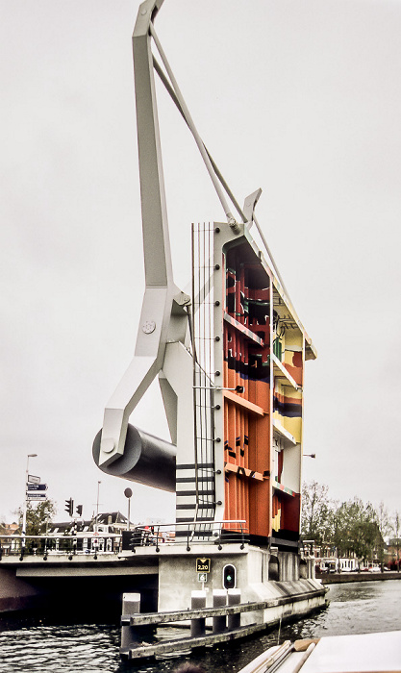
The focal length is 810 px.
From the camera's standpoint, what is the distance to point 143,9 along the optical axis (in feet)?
102

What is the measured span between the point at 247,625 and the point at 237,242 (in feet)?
45.8

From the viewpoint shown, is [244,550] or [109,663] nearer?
[109,663]

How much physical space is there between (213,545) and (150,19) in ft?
64.6

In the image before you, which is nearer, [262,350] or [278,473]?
[262,350]

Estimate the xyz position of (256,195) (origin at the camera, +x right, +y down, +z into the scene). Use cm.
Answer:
(279, -705, 4034)

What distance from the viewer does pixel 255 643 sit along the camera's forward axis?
850 inches

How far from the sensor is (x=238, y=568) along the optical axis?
25266 mm

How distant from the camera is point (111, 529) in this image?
78.4m

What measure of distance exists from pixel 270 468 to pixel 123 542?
7331mm

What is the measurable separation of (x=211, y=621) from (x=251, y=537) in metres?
9.94

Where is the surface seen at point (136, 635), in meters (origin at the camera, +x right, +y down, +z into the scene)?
(-1.50, 6.96, 18.78)

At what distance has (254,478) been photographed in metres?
32.5

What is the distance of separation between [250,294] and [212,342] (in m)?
6.81

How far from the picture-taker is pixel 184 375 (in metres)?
30.0

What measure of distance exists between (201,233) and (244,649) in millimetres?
15614

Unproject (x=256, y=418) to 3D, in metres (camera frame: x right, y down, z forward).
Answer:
(2.34, 3.44, 33.75)

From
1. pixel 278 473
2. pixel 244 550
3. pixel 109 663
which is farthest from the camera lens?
pixel 278 473

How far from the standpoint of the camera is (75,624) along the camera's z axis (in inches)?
1110

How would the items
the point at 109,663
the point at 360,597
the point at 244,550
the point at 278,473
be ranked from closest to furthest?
the point at 109,663
the point at 244,550
the point at 278,473
the point at 360,597

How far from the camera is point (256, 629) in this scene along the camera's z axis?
23.4m

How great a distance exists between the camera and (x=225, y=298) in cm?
3047

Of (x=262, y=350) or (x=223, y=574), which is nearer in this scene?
(x=223, y=574)
